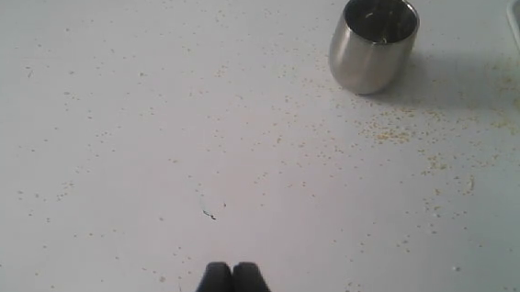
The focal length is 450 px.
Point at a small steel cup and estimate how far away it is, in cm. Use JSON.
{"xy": [376, 32], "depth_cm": 44.9}
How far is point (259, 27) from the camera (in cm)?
51.1
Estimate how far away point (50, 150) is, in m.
0.438
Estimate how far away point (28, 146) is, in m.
0.441
